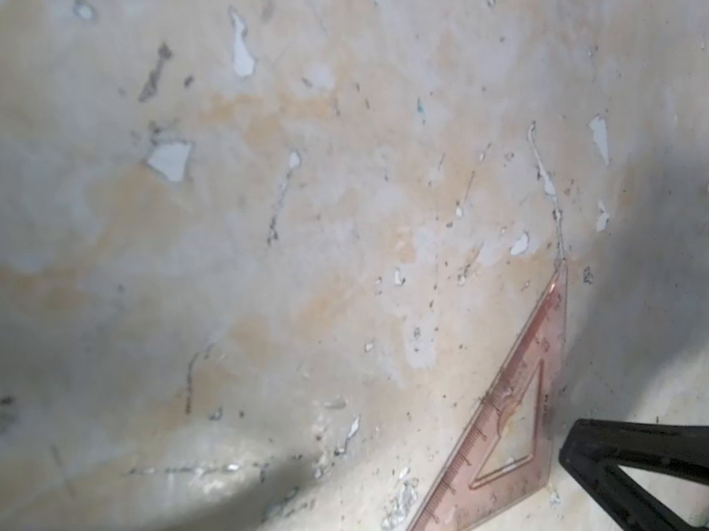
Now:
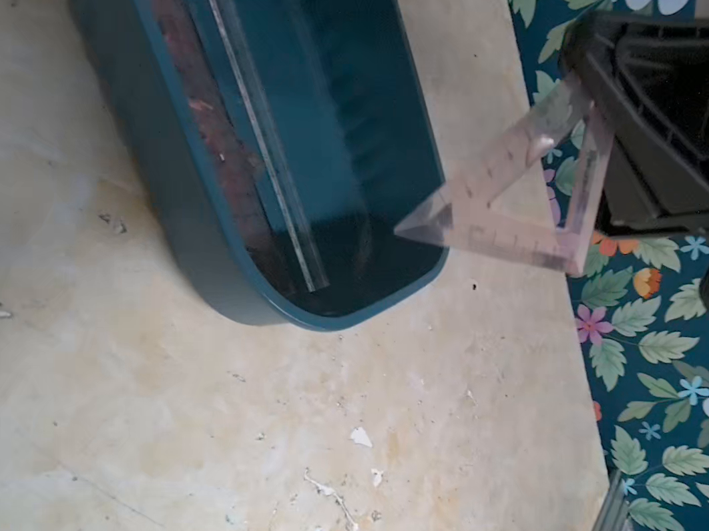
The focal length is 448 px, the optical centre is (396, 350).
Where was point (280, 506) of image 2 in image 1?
[490, 154]
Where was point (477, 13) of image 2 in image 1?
out of view
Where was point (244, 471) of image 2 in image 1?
[458, 42]
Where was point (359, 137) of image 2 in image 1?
out of view
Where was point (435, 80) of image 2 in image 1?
out of view
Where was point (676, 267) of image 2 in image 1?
out of view
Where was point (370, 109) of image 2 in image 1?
out of view
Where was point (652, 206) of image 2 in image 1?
moved
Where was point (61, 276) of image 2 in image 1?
out of view
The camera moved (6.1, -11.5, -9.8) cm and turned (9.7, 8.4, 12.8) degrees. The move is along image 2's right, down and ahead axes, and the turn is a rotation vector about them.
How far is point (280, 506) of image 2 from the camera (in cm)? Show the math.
Match in image 1: (490, 154)
Lens distortion: small, but non-square pixels can throw off triangulation
Estimated depth ≈ 24.5 cm
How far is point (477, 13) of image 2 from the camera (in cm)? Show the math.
Match in image 1: out of view, so can't triangulate
Estimated depth ≈ 52.1 cm
